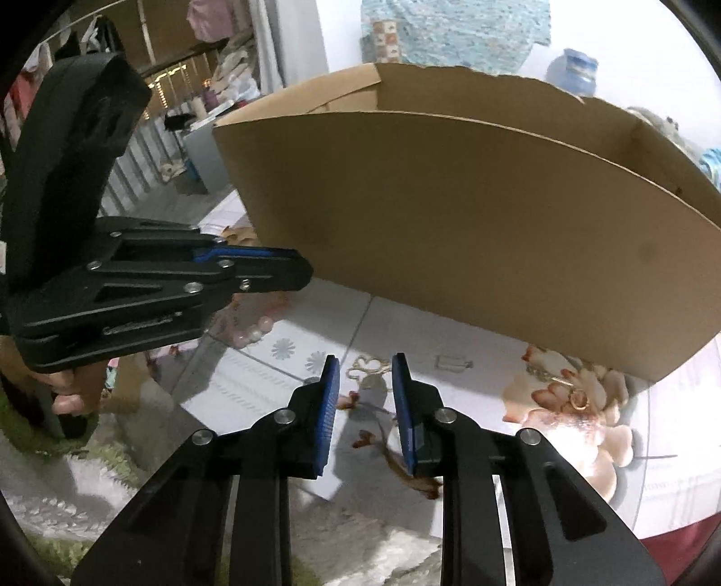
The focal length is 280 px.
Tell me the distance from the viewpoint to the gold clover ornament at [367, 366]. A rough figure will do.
0.14 metres
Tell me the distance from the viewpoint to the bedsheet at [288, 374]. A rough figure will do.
0.15 metres
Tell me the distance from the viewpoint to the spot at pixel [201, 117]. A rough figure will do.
1.11 metres
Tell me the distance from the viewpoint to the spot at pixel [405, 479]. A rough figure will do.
0.11 metres
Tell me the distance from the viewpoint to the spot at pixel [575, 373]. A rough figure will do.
0.12 metres
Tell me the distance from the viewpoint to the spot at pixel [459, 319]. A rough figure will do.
0.15 metres
